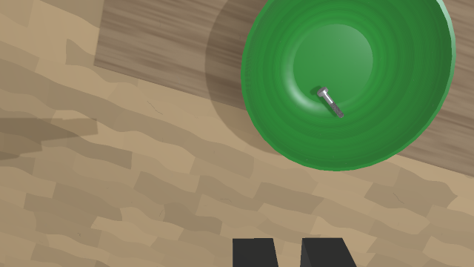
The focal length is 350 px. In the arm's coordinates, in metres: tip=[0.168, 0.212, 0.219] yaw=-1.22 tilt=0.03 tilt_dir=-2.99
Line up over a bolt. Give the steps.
Bolt: pixel (329, 101)
Going straight down, the gripper lands at: (255, 114)
Gap right in the picture ≈ 0.065 m
Gap up in the picture ≈ 0.003 m
Picture right, in the arm's axes = (cos(yaw), sin(yaw)) = (cos(-1.22), sin(-1.22)) = (0.344, -0.939)
Picture up, in the arm's axes = (-sin(yaw), cos(yaw)) = (0.939, 0.344)
Move = gap right * picture right + gap up * picture up = 0.065 * (0.344, -0.939) + 0.003 * (0.939, 0.344) = (0.025, -0.060) m
New position = tip + move = (0.168, 0.212) + (0.025, -0.060) = (0.193, 0.152) m
Length of the move = sqrt(0.025^2 + (-0.060)^2) = 0.065 m
Already lined up (within 0.02 m)? 0.065 >= 0.02, so no
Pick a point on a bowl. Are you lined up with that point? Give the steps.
Bowl: pixel (359, 71)
Going straight down, the gripper lands at: (255, 114)
Gap right in the picture ≈ 0.092 m
Gap up in the picture ≈ 0.027 m
Picture right, in the arm's axes = (cos(yaw), sin(yaw)) = (cos(-1.22), sin(-1.22)) = (0.344, -0.939)
Picture up, in the arm's axes = (-sin(yaw), cos(yaw)) = (0.939, 0.344)
Move = gap right * picture right + gap up * picture up = 0.092 * (0.344, -0.939) + 0.027 * (0.939, 0.344) = (0.057, -0.077) m
New position = tip + move = (0.168, 0.212) + (0.057, -0.077) = (0.225, 0.135) m
Length of the move = sqrt(0.057^2 + (-0.077)^2) = 0.096 m
Lined up (within 0.02 m)? 0.096 >= 0.02, so no
